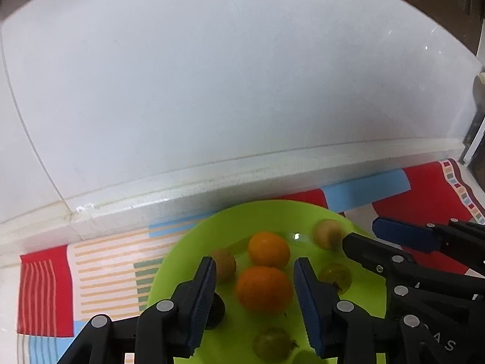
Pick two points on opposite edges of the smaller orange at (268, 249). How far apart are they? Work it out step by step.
True size ≈ 3.5 cm
Opposite edges: (247, 246), (290, 253)
Apparent size = √((290 − 247)² + (253 − 246)²) = 44 px
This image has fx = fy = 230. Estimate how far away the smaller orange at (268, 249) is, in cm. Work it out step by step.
Distance from the camera = focal length × true size / apparent size = 230 × 3.5 / 44 = 18.3 cm
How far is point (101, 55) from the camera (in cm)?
10.0
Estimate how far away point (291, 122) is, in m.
0.197
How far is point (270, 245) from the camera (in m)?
0.177
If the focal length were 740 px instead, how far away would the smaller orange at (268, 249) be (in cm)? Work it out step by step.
Distance from the camera = focal length × true size / apparent size = 740 × 3.5 / 44 = 58.9 cm
